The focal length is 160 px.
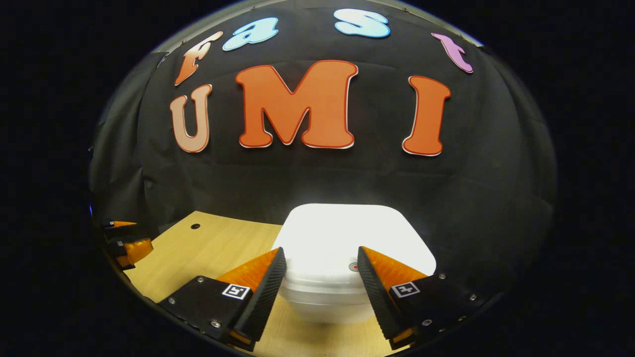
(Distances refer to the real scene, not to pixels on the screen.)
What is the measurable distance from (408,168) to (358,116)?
23.8 centimetres

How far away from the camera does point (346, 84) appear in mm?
343

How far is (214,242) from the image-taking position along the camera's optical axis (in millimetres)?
472

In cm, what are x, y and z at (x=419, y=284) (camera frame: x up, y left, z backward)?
(-7.1, -6.2, -6.3)

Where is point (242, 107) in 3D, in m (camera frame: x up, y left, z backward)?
(0.259, 0.231, -0.394)

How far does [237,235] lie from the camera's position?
1.777 ft

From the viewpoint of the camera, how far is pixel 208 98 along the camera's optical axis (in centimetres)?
37.7

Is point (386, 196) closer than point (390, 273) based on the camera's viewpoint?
No

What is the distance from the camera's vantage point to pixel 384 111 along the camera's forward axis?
371 mm

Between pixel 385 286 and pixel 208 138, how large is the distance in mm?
639

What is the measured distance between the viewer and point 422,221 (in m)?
0.515

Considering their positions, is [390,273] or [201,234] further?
[201,234]

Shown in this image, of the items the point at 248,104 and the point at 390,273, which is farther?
the point at 248,104

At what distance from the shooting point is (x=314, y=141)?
434mm

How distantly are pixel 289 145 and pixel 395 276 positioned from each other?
0.436 meters

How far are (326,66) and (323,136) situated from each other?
23.4 centimetres

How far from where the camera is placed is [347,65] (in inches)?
12.37

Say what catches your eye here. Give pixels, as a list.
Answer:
- bin lid (342, 233)
